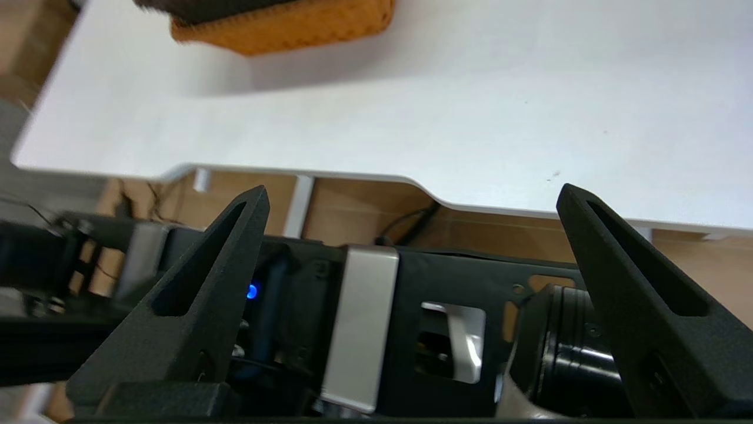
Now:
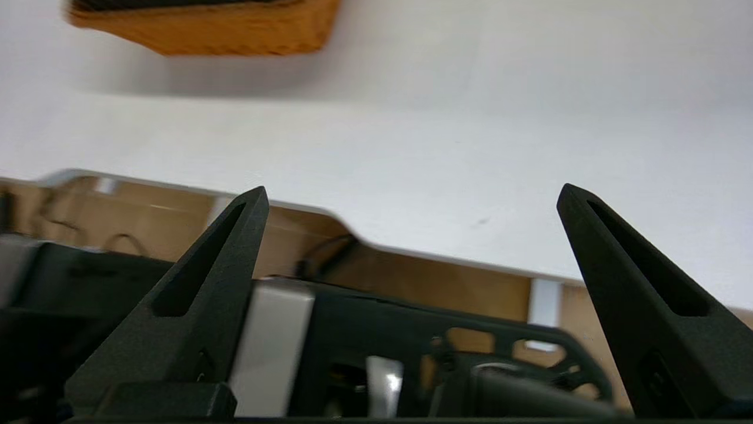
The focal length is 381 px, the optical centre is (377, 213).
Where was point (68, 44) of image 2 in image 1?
[169, 59]
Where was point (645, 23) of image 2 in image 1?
out of view
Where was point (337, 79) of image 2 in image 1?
[403, 55]
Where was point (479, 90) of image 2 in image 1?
[545, 47]
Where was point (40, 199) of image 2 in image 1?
[152, 201]
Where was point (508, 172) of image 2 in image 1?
[581, 124]
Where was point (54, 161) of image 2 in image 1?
[170, 159]
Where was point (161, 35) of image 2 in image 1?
[245, 37]
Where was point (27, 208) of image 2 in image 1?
[143, 209]
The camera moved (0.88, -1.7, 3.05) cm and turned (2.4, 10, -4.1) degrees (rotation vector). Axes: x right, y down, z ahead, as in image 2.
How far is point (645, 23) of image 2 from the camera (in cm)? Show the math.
Match in image 1: out of view, so can't triangulate
Depth: about 36.1 cm
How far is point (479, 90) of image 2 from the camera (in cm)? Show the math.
Match in image 1: (545, 47)
Lens distortion: small
With the camera's turn undone = (545, 47) rotated by (-2.4, -10, 4.1) degrees = (478, 84)
Shift in y = 84 - 90 = -6 px, too small to triangulate
Depth: about 37.0 cm
